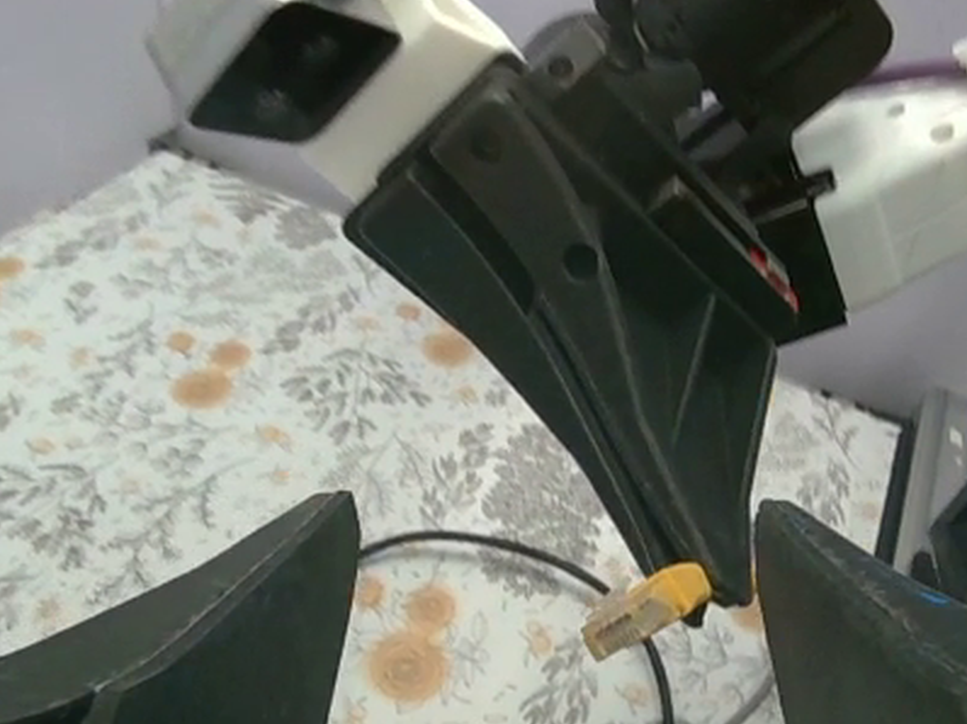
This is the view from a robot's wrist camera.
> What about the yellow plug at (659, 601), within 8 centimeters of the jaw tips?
yes
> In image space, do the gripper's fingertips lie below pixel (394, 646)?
no
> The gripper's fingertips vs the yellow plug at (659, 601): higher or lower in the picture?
higher
